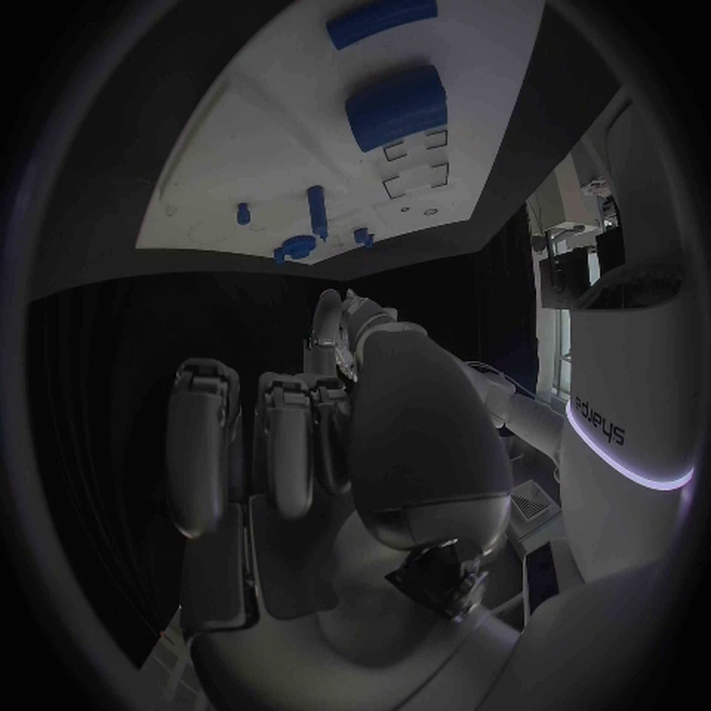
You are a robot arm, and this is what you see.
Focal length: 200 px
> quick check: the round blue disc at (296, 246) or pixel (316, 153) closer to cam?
Pixel (316, 153).
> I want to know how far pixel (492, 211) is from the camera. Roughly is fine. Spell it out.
Thirty centimetres.
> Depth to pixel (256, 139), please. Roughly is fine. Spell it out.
Ten centimetres.
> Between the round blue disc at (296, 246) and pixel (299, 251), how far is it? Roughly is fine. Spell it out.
One centimetre.
